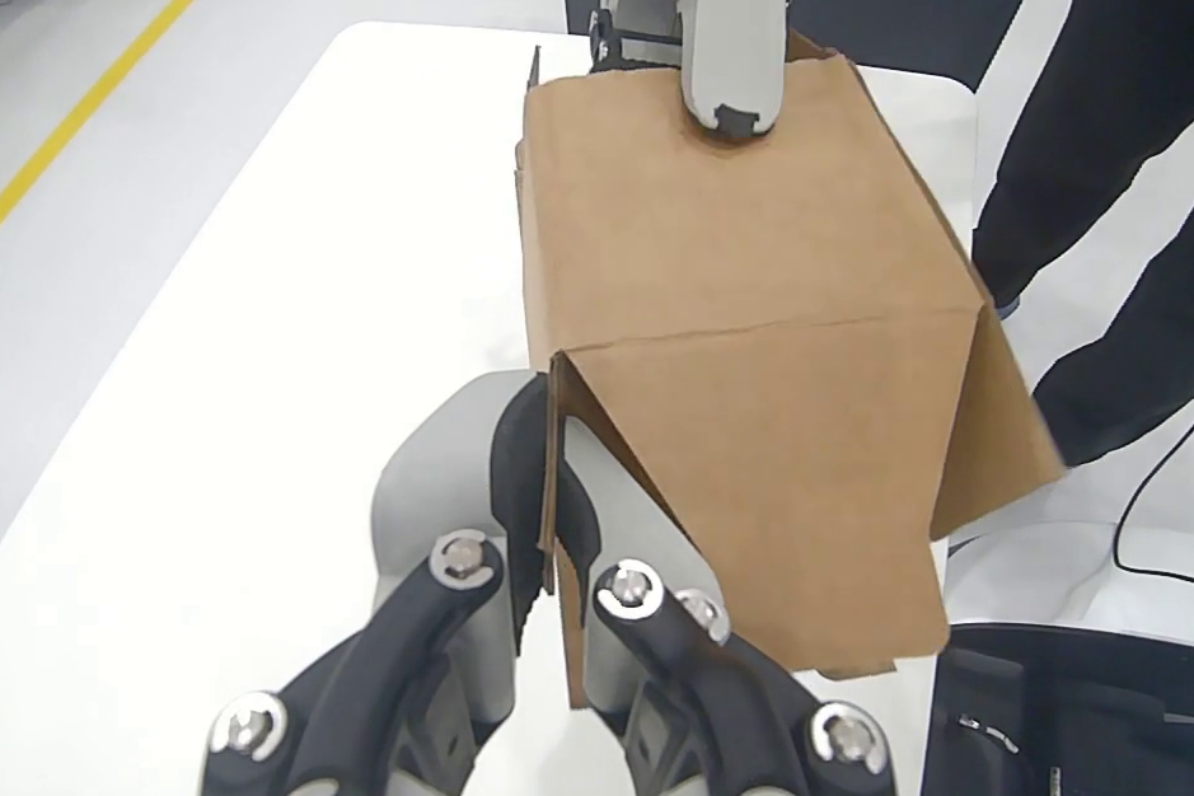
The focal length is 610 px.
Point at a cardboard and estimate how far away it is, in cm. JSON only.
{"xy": [772, 322], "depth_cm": 11.6}
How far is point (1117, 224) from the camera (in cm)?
118.5
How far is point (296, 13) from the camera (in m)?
1.80
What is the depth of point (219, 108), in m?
1.64
